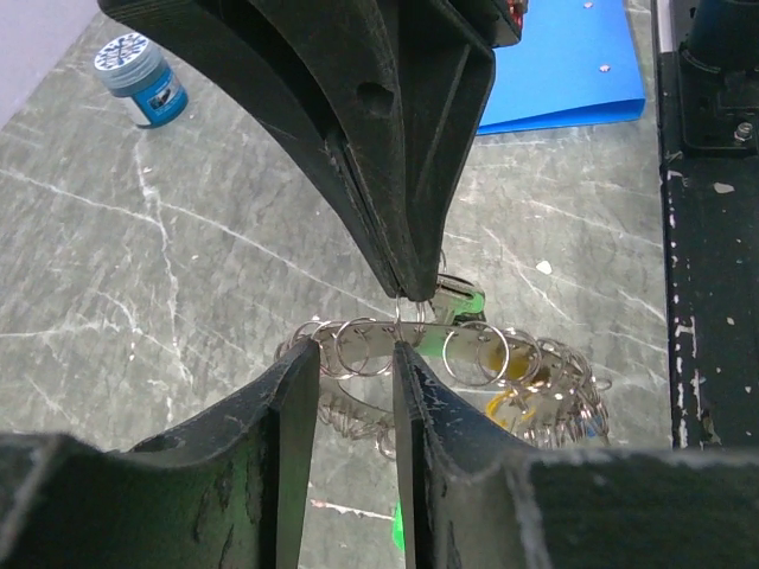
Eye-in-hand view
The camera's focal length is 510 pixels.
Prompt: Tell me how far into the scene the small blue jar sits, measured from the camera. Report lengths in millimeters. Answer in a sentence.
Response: The camera's distance to the small blue jar comes out to 497 mm.

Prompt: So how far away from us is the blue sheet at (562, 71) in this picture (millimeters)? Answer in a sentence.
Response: As far as I can tell, the blue sheet is 409 mm from the camera.

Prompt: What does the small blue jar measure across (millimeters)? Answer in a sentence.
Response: For the small blue jar, the width is 59 mm.

